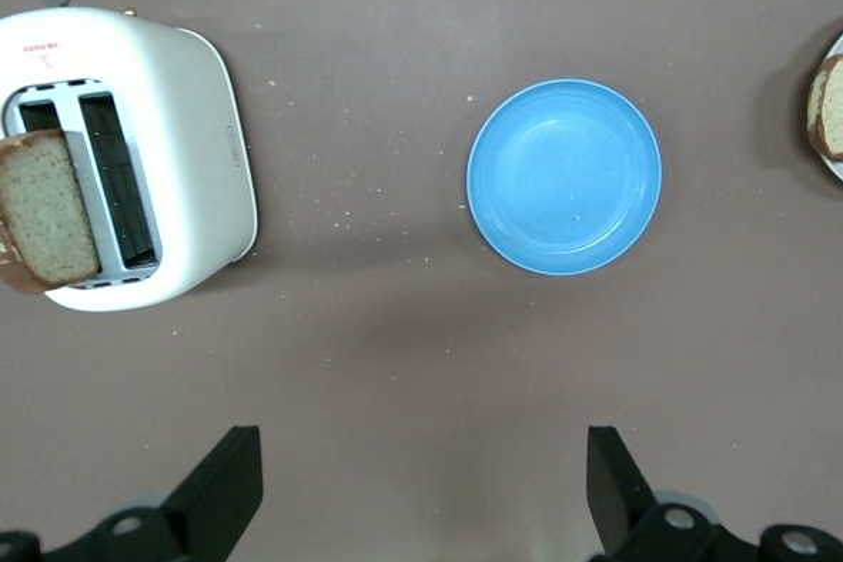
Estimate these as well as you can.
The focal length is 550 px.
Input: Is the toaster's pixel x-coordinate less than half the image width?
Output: Yes
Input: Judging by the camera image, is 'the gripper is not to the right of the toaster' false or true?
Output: False
